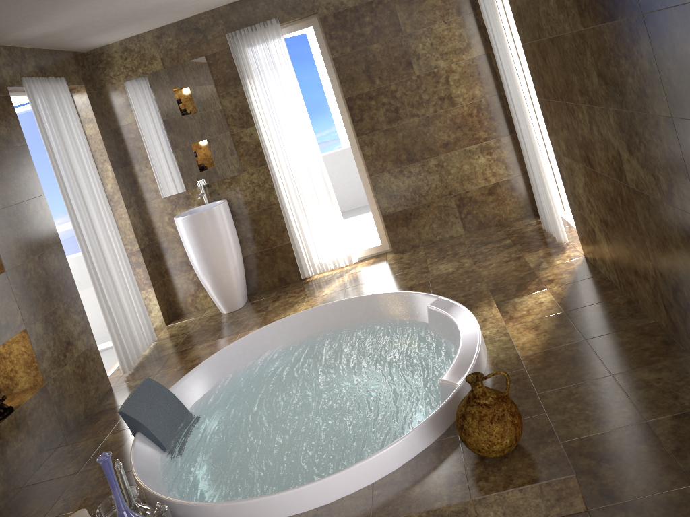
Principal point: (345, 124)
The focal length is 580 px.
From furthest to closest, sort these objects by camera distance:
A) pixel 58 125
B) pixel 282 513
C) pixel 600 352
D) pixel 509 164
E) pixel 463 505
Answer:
1. pixel 509 164
2. pixel 58 125
3. pixel 600 352
4. pixel 282 513
5. pixel 463 505

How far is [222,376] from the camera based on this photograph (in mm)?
3427

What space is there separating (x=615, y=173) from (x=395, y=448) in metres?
1.53

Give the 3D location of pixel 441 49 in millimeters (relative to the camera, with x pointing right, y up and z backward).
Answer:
(813, 633, -4897)

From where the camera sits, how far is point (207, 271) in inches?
188

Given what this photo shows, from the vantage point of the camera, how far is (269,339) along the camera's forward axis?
365 centimetres

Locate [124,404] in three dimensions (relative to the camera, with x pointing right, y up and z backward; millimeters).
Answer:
(-1088, -1387, -2880)

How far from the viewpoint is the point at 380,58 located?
16.2 ft

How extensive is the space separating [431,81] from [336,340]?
7.66 ft

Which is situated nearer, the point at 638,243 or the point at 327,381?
the point at 638,243

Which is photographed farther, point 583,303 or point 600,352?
point 583,303

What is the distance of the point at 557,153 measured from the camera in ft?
11.9

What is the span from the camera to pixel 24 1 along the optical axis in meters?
3.26

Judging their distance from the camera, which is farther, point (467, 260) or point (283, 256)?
point (283, 256)

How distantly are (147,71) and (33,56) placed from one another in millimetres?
962

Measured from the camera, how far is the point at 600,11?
2265 millimetres

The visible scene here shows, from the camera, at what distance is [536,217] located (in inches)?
191

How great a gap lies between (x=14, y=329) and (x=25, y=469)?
2.41ft

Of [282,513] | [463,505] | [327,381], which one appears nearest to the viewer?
[463,505]

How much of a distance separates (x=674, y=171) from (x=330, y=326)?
234cm

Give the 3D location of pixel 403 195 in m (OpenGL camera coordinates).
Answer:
(0.50, -0.61, -5.02)

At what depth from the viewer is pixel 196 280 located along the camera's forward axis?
17.1 ft

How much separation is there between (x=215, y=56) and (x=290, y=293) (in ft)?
6.98
